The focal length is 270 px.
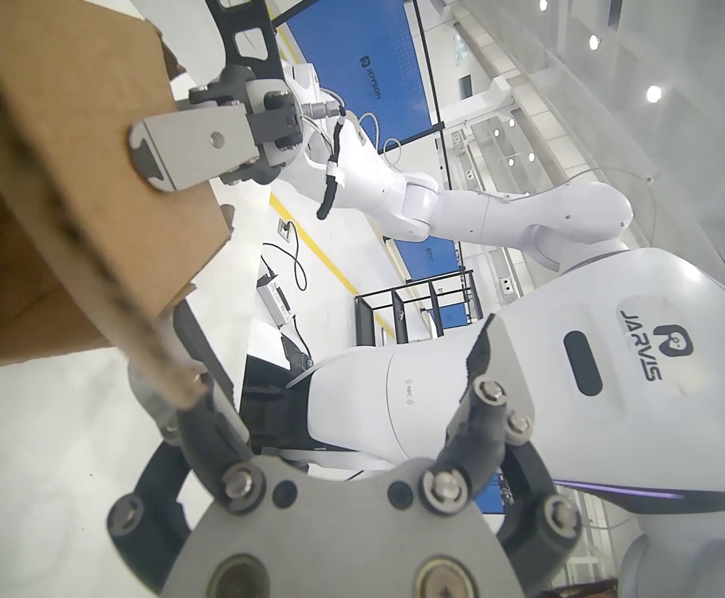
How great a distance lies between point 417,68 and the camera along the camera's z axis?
7.551ft

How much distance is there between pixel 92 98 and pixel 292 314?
4.856ft

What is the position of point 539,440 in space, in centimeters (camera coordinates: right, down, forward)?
(22.0, 15.6, 29.7)

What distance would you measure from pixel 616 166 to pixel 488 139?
214.7cm

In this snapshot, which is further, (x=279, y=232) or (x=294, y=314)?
(x=279, y=232)

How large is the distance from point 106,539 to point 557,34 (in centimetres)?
616.0

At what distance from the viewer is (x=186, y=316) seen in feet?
0.320

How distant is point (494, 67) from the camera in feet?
13.665

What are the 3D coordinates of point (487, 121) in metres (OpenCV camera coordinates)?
(2.607, -3.348, 4.798)

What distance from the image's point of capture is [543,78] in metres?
3.927

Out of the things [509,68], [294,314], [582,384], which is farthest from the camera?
[509,68]

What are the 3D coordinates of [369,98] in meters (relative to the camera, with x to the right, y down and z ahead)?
(0.222, -1.984, 2.554)

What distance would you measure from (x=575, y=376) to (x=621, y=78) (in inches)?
197.82

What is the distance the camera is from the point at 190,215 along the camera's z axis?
9.7 cm

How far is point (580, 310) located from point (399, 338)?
208.7 cm

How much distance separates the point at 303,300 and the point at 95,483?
1.572 m

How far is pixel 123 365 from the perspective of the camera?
10.91 inches

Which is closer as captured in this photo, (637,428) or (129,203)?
(129,203)

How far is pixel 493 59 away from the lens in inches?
162.37

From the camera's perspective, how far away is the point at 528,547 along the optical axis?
0.055 metres

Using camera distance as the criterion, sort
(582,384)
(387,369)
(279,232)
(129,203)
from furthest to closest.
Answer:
(279,232) → (387,369) → (582,384) → (129,203)

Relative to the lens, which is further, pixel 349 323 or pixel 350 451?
pixel 349 323

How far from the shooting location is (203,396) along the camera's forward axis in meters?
0.077
